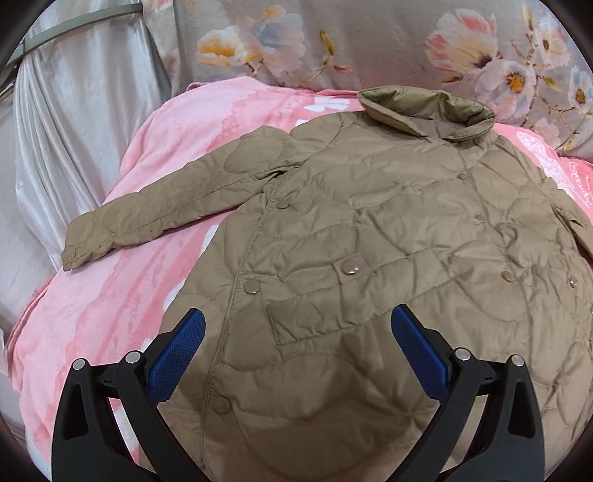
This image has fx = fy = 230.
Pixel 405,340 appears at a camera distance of 9.0 cm.
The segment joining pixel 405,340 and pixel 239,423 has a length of 11.5 cm.
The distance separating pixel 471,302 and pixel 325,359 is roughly 11.0 cm.
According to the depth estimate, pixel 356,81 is 43.9 cm from the camera.
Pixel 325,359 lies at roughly 12.8 cm from the camera.
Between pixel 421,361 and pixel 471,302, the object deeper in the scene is pixel 471,302.
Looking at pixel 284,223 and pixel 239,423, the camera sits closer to pixel 239,423.
